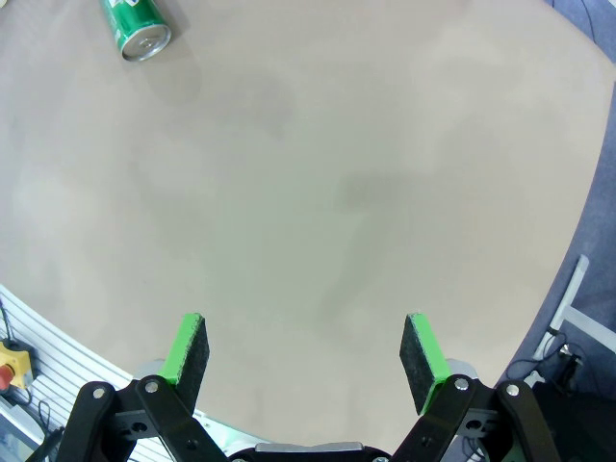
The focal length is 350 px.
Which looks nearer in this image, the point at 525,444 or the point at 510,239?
the point at 525,444

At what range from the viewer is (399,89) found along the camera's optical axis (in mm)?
305

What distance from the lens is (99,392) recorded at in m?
0.082

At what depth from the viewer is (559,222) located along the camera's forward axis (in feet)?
1.057

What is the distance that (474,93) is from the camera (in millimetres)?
303

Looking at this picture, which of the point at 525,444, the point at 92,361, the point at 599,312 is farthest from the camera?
the point at 599,312

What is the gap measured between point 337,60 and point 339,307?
0.239 m

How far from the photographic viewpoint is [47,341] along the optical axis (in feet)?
1.690

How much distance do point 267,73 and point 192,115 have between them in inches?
3.26

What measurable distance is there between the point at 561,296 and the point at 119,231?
1545mm

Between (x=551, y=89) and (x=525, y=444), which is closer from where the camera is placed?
(x=525, y=444)

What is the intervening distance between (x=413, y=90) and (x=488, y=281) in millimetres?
208

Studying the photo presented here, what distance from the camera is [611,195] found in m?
1.115

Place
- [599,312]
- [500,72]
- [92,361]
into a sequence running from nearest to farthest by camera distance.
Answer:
1. [500,72]
2. [92,361]
3. [599,312]

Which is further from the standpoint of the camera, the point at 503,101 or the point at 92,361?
the point at 92,361

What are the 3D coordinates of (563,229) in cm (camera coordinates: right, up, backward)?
(28.7, 0.8, -32.4)

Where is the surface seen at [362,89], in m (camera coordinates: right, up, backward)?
(0.050, 0.138, -0.306)

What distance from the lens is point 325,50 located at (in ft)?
0.986

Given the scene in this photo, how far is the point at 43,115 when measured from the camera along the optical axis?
0.315 meters

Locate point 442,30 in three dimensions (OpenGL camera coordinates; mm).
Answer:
(134, 208, -293)

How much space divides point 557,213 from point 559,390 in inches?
51.49

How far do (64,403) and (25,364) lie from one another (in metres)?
0.118

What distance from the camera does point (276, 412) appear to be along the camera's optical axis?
36.4cm
